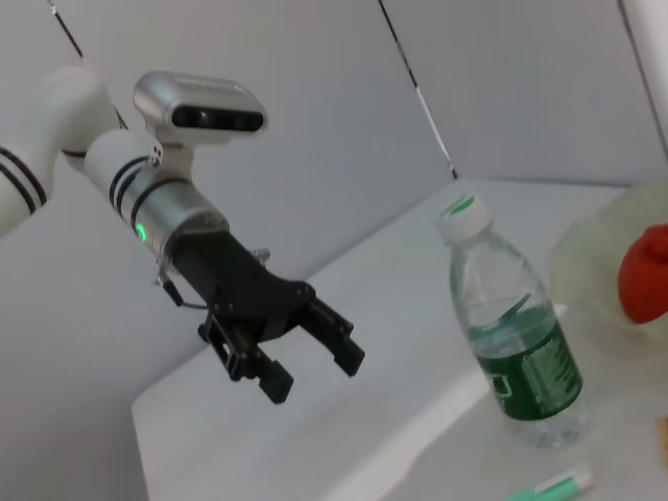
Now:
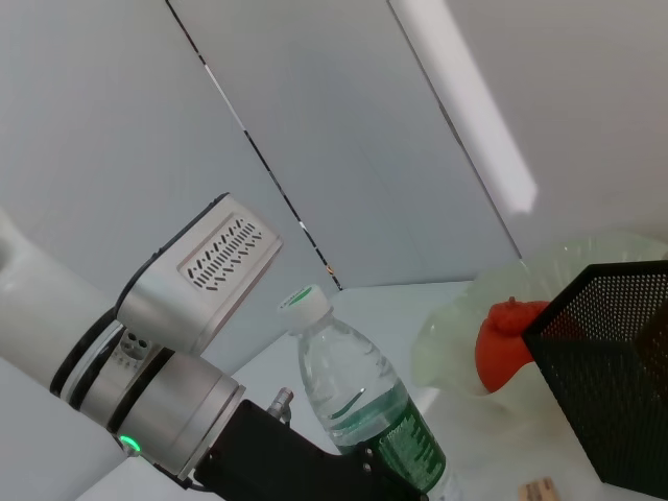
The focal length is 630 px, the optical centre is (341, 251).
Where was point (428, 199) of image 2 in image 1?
[578, 96]
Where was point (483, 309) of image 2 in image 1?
[629, 227]
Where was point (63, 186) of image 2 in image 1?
[195, 48]
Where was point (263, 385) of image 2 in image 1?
[375, 268]
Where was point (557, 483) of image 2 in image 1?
out of view
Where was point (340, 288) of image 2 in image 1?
[456, 176]
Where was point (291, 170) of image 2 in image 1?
[424, 48]
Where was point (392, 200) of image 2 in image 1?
[536, 93]
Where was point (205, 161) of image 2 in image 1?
[334, 31]
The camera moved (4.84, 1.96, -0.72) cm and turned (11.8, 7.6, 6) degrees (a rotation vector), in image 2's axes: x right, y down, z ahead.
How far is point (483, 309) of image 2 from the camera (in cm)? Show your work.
Match in image 1: (629, 227)
Lens distortion: small
With the camera's turn undone = (629, 227) rotated by (-11.8, -7.6, -6) degrees = (538, 331)
Parallax in x = 538 − 483 = 55 px
Pixels from centre = 538 − 341 = 197 px
Depth = (focal length × move right − pixels from centre × move ahead) ÷ parallax = (630 × 4.84 − 197 × (-0.72)) ÷ 55 = (3049.2 − (-141.84)) ÷ 55 = 3191.04 ÷ 55 = 58.0 cm
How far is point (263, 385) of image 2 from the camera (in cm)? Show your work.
Match in image 1: (375, 268)
Lens distortion: small
With the camera's turn undone = (375, 268) rotated by (-11.8, -7.6, -6) degrees = (300, 401)
Parallax in x = 300 − 263 = 37 px
Pixels from centre = 300 − 341 = -41 px
Depth = (focal length × move right − pixels from centre × move ahead) ÷ parallax = (630 × 4.84 − (-41) × (-0.72)) ÷ 37 = (3049.2 − 29.52) ÷ 37 = 3019.68 ÷ 37 = 81.6 cm
